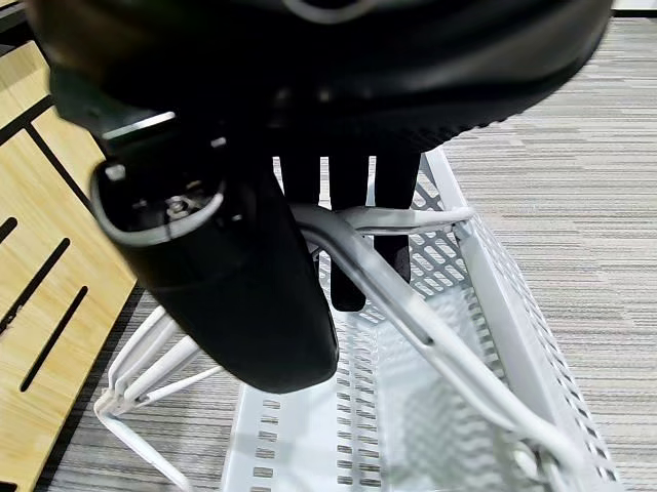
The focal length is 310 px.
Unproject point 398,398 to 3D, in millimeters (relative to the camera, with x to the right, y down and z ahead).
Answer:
(76, 153, 330)

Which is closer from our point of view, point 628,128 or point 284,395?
point 284,395

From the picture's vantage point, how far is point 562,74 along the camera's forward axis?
0.06 m

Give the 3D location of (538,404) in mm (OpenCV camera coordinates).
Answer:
(92, 65, 135)

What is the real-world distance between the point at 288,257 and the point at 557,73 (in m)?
0.06

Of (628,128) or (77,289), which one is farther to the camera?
(628,128)

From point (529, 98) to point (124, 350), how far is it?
19.9 cm

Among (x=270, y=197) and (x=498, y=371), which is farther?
(x=498, y=371)

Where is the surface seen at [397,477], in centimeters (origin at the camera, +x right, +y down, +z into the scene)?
(6.4, 20.2, 28.0)

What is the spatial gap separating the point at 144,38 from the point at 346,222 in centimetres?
6.2

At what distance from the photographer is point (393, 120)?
6.1 cm

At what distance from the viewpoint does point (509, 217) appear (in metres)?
0.89

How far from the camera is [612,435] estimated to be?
523mm

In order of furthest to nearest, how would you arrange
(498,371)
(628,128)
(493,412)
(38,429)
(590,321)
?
(628,128)
(590,321)
(38,429)
(498,371)
(493,412)

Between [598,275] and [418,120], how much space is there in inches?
36.42

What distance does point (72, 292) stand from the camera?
0.55 metres

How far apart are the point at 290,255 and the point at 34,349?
0.63m

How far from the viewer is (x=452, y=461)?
26.5cm

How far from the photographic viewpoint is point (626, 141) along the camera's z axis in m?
1.06

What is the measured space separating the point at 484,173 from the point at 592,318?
0.55m

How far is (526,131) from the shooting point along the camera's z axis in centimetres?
116.9

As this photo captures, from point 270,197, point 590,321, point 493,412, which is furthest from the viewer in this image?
point 590,321

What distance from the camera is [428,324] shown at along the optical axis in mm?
103
